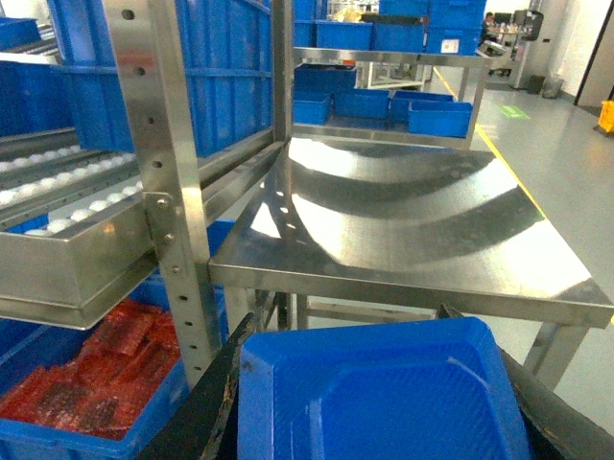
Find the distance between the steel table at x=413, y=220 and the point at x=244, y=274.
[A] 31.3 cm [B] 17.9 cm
A
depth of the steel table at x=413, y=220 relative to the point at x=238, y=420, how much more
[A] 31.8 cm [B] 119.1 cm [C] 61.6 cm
C
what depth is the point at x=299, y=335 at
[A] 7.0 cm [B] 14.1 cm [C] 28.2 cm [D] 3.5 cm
A
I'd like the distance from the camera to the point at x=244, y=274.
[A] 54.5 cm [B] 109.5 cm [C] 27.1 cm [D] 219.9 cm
A
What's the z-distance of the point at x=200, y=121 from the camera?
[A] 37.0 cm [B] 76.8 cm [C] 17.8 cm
B
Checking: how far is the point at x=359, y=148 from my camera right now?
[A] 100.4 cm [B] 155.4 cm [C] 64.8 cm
A
